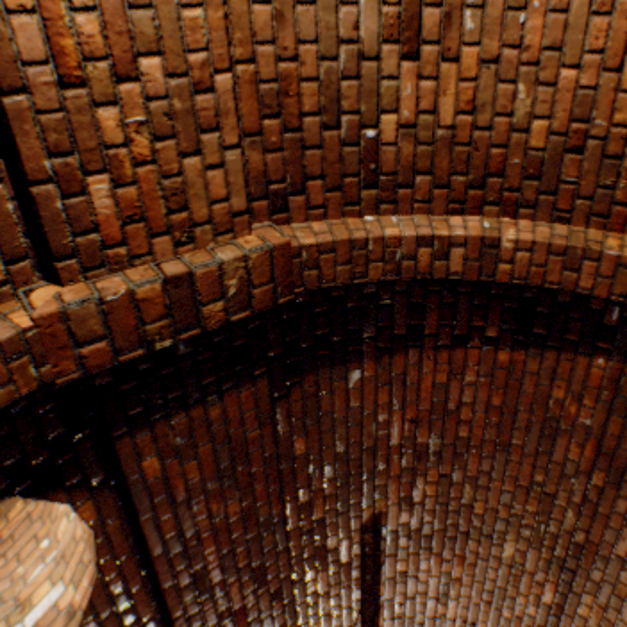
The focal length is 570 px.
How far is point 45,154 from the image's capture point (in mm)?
2194

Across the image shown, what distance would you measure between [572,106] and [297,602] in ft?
13.7

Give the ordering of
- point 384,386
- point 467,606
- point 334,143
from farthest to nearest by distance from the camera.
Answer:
1. point 467,606
2. point 384,386
3. point 334,143

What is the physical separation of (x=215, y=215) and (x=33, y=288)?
76cm

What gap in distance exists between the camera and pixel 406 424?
3.86 m

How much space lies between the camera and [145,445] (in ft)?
10.0

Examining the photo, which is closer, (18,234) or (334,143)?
(18,234)

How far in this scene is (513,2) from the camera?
92.5 inches

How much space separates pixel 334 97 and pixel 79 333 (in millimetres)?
1481

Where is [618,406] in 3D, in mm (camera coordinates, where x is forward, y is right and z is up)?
(3222, 1848, -562)

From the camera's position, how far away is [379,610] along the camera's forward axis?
5115 millimetres

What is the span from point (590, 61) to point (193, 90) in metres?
1.73

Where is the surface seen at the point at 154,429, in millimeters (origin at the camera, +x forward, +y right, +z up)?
(3038, -753, -563)

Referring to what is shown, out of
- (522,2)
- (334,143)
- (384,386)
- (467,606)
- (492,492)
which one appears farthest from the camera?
(467,606)

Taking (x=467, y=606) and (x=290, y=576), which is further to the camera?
(x=467, y=606)

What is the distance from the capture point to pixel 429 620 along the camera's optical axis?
519cm

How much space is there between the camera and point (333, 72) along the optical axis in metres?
2.57

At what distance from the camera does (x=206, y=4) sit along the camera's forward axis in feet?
7.22

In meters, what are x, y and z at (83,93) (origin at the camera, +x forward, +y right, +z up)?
(2.15, -0.79, 0.78)

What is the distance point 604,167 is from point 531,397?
1.56 meters

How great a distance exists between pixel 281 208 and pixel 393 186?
58 cm

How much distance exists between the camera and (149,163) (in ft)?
7.83
